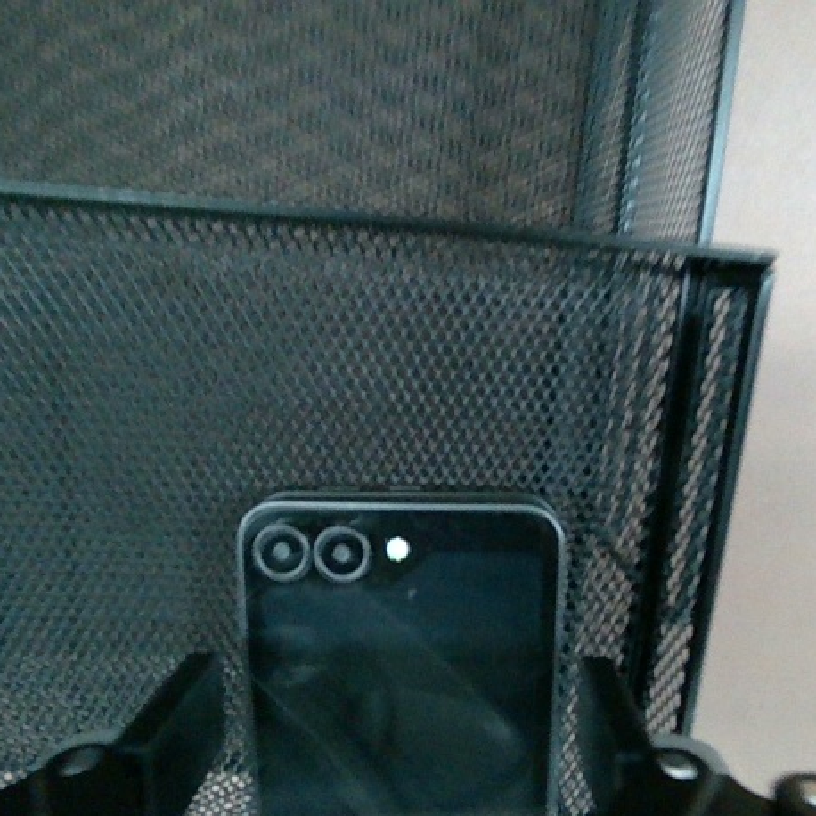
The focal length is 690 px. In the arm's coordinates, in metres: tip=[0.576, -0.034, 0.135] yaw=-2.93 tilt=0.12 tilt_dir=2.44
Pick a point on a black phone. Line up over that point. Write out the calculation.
Black phone: at (401, 622)
Spot straight below the gripper: (406, 681)
Gap right in the picture: about -0.001 m
Gap up in the picture: about 0.018 m
Picture right, in the arm's axes = (cos(yaw), sin(yaw)) = (cos(-2.93), sin(-2.93)) = (-0.978, -0.210)
Picture up, in the arm's axes = (-sin(yaw), cos(yaw)) = (0.210, -0.978)
Move = gap right * picture right + gap up * picture up = -0.001 * (-0.978, -0.210) + 0.018 * (0.210, -0.978) = (0.005, -0.017) m
Target = tip + move = (0.576, -0.034) + (0.005, -0.017) = (0.581, -0.051) m
Distance to move = sqrt(0.005^2 + (-0.017)^2) = 0.018 m
Lined up before the move (within 0.02 m)? 0.018 < 0.02, so yes
